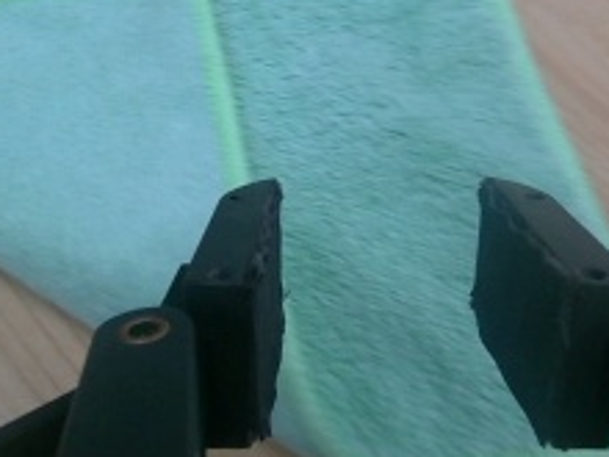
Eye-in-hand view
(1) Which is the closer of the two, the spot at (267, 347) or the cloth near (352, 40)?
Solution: Going with the spot at (267, 347).
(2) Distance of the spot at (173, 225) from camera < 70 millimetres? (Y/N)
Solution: N
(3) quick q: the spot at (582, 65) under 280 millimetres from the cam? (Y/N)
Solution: Y
